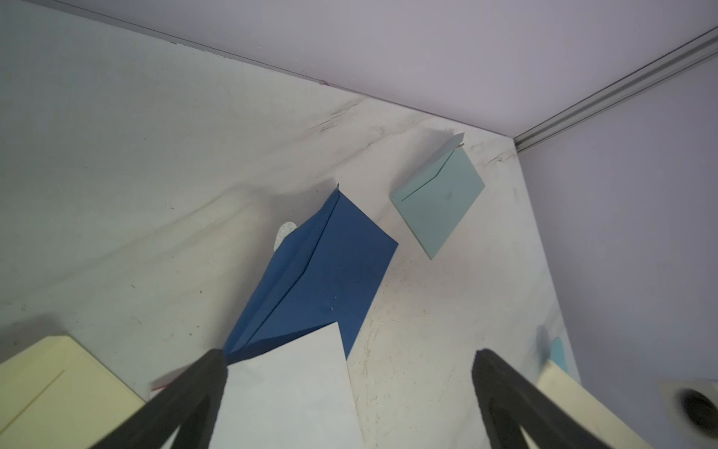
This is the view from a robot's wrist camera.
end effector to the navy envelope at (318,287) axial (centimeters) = 16.1
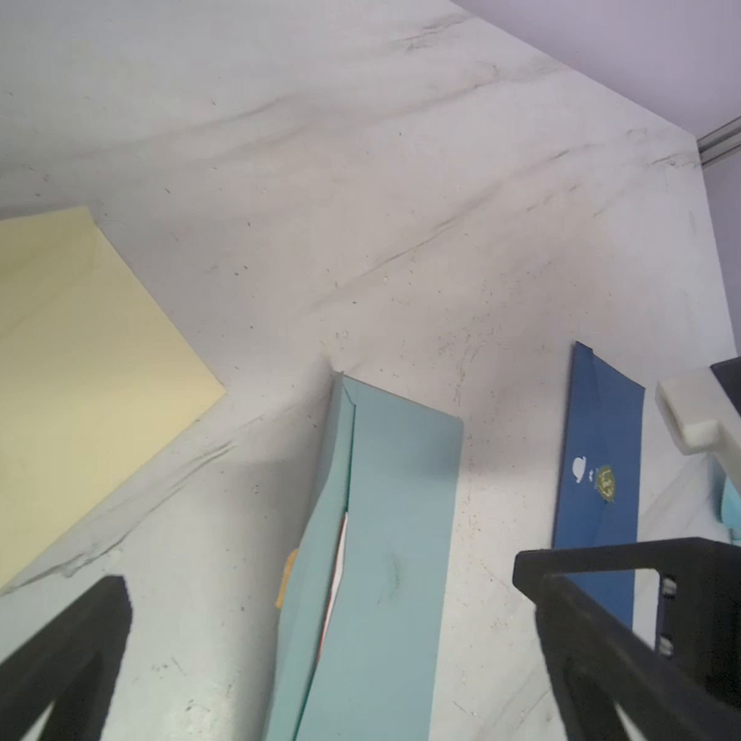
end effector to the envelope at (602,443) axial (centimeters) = 24.8
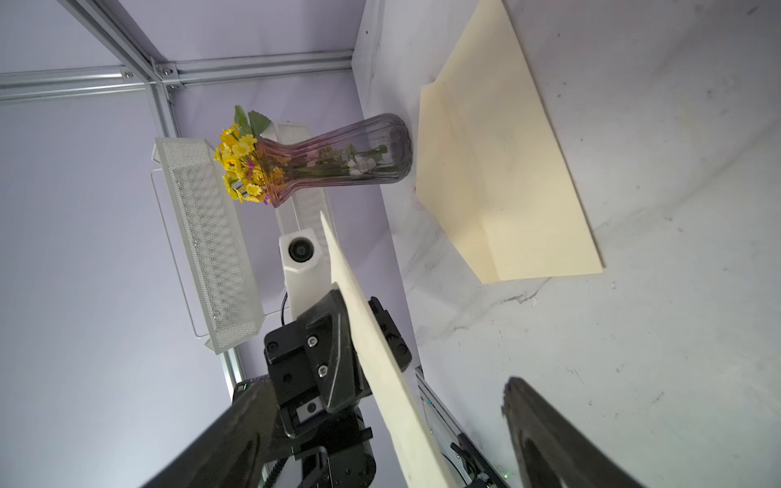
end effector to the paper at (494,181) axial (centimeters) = 19.7
